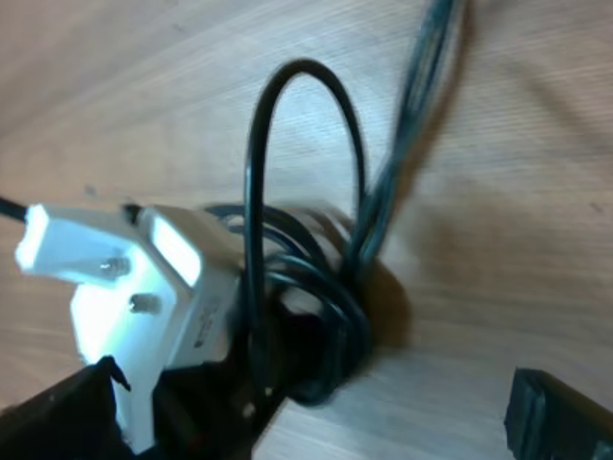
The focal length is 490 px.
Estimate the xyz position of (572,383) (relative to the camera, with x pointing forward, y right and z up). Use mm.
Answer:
(187, 102, -59)

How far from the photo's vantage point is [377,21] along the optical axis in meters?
0.224

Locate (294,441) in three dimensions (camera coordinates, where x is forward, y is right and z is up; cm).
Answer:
(28.7, -0.7, -12.1)

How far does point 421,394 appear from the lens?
22.9cm

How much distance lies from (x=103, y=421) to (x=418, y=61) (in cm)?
18.5

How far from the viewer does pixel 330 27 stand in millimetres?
241

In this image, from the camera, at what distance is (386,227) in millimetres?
231

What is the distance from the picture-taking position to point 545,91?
18.1 cm

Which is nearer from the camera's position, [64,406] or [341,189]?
[64,406]

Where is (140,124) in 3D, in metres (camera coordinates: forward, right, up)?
(0.356, -0.120, 0.076)

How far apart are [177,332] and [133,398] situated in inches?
1.03

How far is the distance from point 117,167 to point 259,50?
0.556 feet

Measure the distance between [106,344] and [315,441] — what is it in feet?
0.528

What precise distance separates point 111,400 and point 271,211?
0.160 metres

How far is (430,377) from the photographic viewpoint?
0.740ft

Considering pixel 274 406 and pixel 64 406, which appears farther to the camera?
pixel 274 406

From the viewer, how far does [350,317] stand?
8.80 inches

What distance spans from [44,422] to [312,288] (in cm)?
16.2

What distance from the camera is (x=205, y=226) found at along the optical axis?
175 millimetres

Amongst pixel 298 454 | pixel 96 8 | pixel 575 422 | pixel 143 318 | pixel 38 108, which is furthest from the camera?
pixel 38 108

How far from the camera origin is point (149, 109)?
1.135ft

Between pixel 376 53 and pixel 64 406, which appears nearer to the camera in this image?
pixel 64 406

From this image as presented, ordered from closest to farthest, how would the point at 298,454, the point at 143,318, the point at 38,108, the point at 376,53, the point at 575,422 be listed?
the point at 575,422
the point at 143,318
the point at 376,53
the point at 298,454
the point at 38,108
